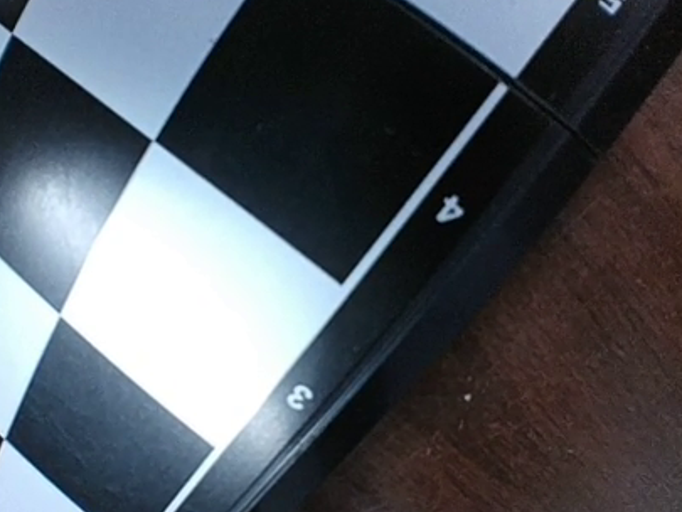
The distance from the camera to point (551, 165) is 6.4 cm.
The depth at point (470, 80) is 6.4 cm.
The camera sees point (610, 201) at a depth of 7.8 cm.
